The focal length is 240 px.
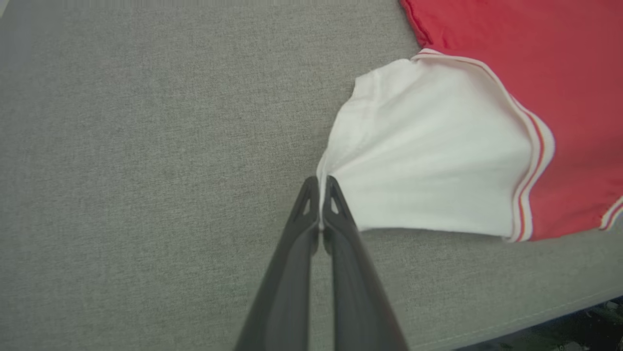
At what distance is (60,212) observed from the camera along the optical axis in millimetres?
156

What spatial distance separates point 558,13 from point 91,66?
411 millimetres

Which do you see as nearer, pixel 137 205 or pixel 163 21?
pixel 137 205

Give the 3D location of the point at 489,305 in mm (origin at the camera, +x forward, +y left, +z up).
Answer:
(157, -123, -95)

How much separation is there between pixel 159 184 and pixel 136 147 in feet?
0.109

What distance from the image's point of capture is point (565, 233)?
0.537 ft

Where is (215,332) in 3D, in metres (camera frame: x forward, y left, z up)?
(0.148, 0.060, -0.105)

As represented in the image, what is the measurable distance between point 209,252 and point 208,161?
0.061m

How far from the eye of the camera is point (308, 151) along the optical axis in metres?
0.168

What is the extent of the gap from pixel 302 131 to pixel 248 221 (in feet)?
0.237

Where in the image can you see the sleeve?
(428, 161)

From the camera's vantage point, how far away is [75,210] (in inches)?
6.17

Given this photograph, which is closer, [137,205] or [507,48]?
[137,205]

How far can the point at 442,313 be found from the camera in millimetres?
156

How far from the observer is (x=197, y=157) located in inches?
6.51

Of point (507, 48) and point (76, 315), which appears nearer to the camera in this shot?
point (76, 315)

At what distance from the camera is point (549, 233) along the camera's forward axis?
0.161 meters

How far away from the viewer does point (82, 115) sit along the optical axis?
6.83 inches
